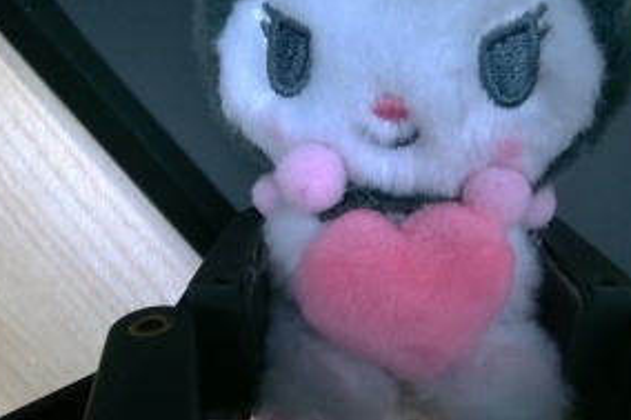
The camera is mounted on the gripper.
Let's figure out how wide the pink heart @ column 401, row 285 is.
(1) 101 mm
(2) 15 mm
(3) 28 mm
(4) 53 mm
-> 3
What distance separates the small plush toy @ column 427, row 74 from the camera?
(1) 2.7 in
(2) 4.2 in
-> 1
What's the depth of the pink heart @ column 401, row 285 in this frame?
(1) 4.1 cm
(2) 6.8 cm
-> 2
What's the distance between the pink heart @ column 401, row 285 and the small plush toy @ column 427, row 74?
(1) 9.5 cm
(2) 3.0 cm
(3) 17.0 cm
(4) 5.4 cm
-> 2
